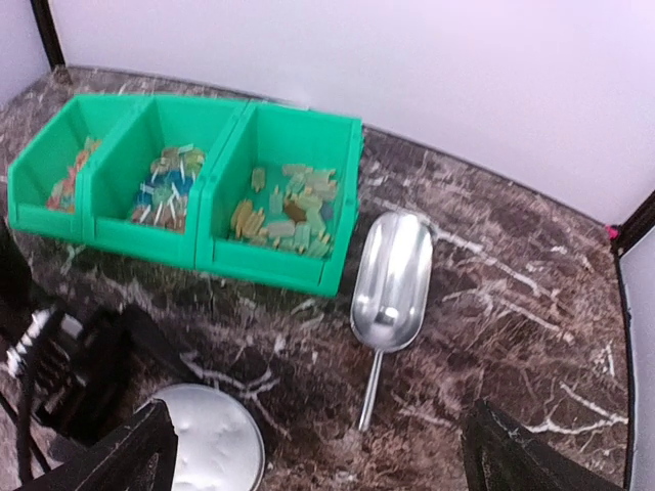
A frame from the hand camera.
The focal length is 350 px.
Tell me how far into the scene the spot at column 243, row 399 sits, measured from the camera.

about 10.0 inches

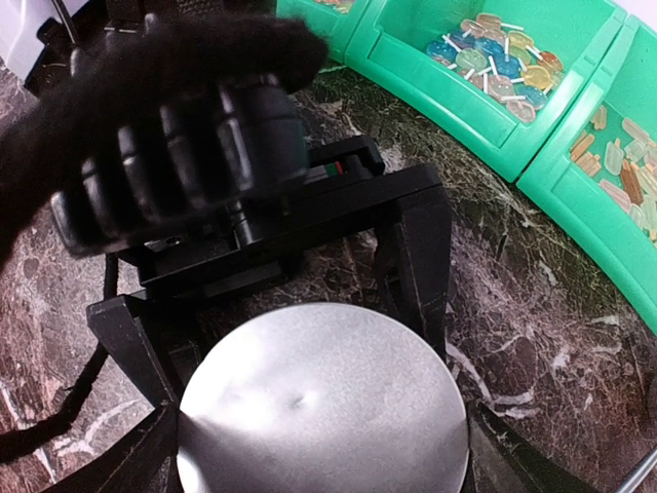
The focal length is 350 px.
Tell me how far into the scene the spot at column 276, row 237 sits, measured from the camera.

about 4.4 inches

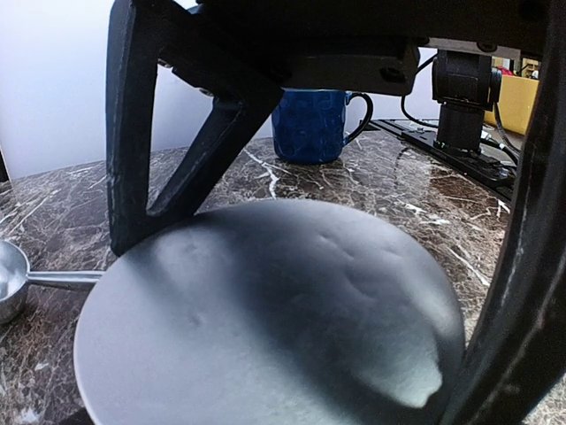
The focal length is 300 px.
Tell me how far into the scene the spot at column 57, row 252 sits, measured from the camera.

about 7.9 inches

